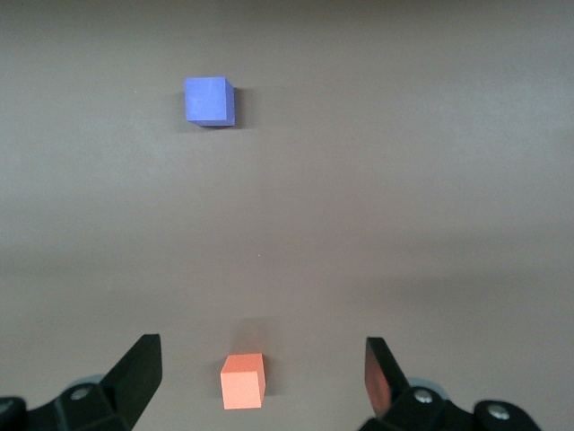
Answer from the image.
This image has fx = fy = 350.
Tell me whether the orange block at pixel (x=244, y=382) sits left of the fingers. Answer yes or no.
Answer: yes
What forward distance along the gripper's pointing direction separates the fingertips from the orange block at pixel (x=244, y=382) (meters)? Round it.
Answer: Roughly 0.36 m ahead of the tips.
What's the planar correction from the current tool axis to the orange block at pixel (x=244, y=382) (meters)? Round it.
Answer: It's 0.06 m to the left and 0.25 m down.
